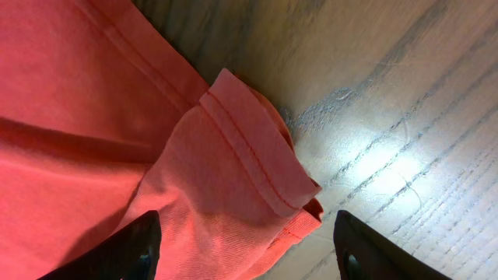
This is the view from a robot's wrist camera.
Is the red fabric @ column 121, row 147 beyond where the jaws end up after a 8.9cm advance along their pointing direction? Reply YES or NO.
NO.
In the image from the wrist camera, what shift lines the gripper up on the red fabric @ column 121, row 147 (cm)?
Left 6cm / up 2cm.
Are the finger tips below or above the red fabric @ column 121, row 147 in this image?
Below.
